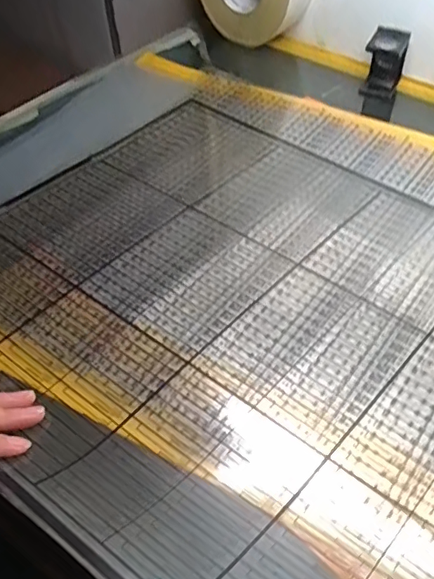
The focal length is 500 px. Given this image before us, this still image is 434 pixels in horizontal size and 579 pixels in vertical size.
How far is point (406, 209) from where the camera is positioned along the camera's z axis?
497 mm

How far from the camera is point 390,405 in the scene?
13.14 inches

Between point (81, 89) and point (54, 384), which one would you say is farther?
point (81, 89)

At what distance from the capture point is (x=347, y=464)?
11.84 inches

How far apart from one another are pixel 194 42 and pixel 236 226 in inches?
17.01

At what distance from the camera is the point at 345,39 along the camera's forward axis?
29.43 inches

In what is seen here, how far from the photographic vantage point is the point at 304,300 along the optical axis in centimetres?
41.2

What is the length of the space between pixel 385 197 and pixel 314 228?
0.086 m

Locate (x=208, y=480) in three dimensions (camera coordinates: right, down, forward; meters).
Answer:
(-0.005, 0.120, 0.297)

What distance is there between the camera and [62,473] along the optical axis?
299 mm

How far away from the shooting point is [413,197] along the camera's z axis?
51.2cm

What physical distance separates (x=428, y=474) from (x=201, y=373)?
0.168 metres

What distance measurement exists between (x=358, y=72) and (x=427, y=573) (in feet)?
2.247

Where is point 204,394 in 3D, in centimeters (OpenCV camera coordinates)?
(-0.8, 7.5, 34.6)

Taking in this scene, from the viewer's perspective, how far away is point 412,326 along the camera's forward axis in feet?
1.275

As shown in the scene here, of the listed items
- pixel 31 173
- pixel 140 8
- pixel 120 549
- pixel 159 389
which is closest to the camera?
pixel 120 549

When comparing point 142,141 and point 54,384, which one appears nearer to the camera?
point 54,384

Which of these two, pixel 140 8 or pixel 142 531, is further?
pixel 140 8

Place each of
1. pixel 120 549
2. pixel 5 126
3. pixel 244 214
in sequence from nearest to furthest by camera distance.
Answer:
pixel 120 549
pixel 244 214
pixel 5 126

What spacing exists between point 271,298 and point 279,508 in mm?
180

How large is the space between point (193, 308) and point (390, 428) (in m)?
0.177

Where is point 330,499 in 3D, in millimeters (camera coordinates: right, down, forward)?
(69, 127, 282)

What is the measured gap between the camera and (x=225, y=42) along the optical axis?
0.811 m
